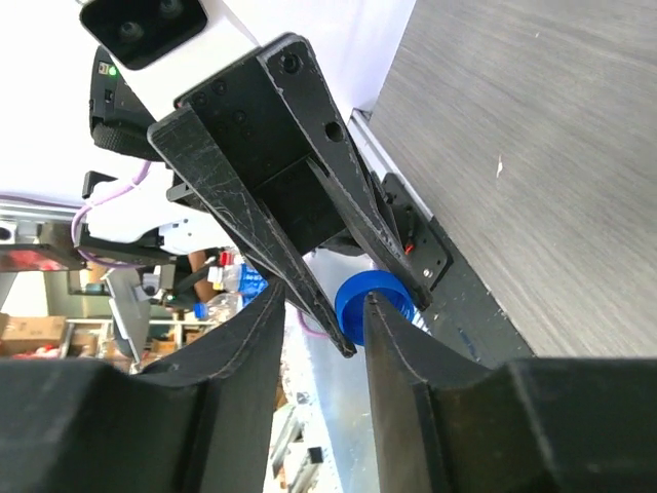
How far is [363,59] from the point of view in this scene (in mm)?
689

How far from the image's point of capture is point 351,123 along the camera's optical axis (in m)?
0.750

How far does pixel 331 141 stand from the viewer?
16.7 centimetres

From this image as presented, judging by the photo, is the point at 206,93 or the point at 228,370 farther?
the point at 206,93

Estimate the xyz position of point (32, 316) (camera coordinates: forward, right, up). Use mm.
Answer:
(3416, -2559, -607)

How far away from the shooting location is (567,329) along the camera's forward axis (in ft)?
1.071

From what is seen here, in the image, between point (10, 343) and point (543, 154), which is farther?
point (10, 343)

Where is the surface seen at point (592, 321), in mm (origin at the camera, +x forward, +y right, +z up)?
(308, 203, -59)

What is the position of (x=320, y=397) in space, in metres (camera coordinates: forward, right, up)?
(0.788, -0.018, -0.298)

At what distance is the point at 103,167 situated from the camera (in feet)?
2.330

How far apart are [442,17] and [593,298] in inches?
15.88

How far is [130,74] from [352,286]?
0.134m

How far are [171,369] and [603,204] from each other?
34.1cm

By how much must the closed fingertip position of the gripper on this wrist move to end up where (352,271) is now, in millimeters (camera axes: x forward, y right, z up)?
(542, 41, -26)

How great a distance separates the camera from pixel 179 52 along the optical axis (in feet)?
0.573

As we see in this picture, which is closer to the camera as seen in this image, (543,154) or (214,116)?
(214,116)

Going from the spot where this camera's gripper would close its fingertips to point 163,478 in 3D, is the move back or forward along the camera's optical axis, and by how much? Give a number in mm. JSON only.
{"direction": "back", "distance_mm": 95}

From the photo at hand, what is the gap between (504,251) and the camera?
394mm

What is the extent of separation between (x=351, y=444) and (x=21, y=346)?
3794mm

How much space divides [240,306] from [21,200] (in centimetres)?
45.8

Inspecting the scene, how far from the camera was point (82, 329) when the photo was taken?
356.4 centimetres

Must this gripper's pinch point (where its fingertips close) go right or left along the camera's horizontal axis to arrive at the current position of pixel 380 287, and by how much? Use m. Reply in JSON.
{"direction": "right", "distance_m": 0.022}

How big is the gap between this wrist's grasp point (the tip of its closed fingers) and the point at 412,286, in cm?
4.3

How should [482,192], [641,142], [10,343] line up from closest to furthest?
1. [641,142]
2. [482,192]
3. [10,343]

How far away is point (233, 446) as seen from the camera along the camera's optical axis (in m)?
0.078

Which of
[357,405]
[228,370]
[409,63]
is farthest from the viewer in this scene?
[357,405]

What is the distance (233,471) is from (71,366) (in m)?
0.055
